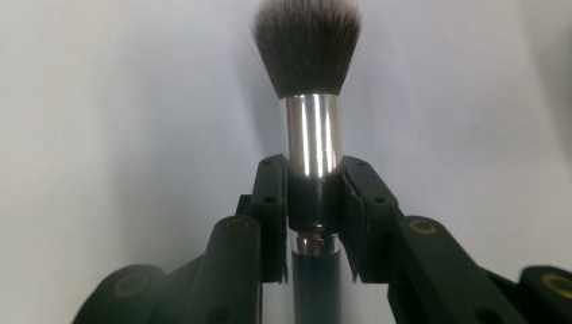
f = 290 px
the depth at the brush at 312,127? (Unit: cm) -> 8.7
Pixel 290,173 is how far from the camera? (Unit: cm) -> 8.9
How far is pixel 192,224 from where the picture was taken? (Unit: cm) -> 13.0
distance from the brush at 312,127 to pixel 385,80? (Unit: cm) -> 6.8
